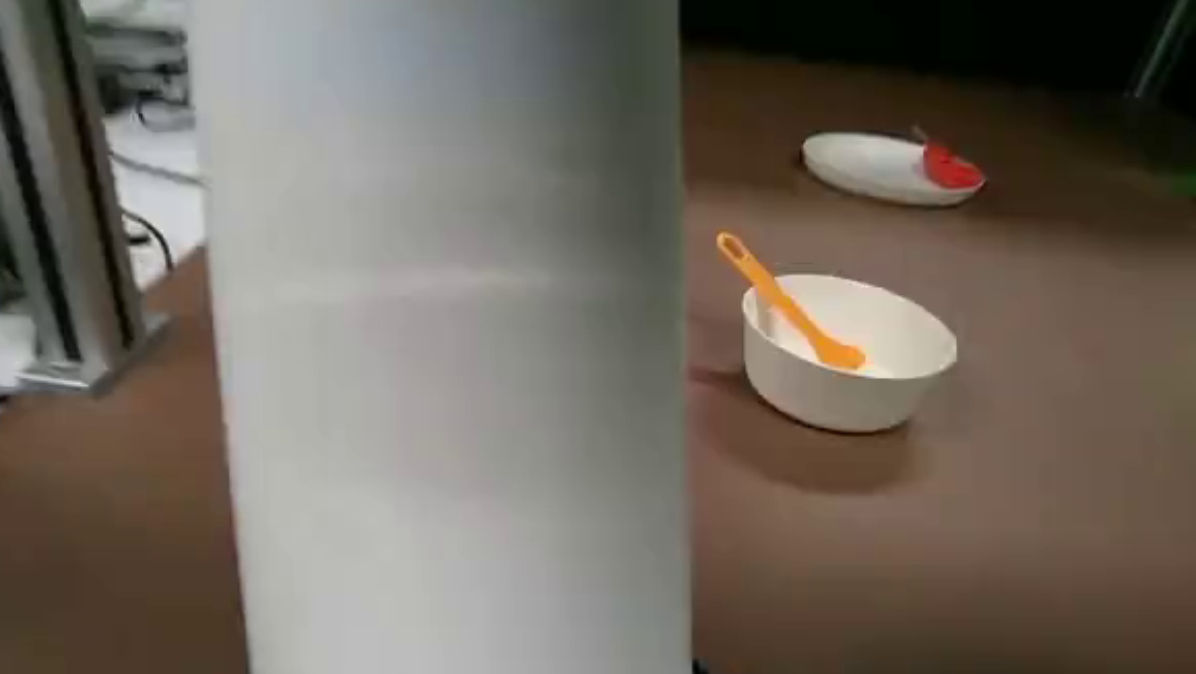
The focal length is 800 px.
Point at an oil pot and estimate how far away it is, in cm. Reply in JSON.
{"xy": [451, 364], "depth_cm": 8.2}
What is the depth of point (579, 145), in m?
0.083
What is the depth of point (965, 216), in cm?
77.5
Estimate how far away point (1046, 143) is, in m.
1.036
